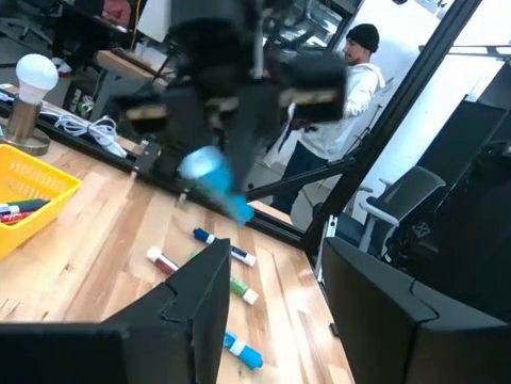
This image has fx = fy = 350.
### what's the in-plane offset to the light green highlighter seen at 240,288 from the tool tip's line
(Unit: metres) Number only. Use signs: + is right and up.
(-0.024, -0.252)

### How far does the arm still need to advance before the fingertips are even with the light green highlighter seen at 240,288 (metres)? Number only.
0.342

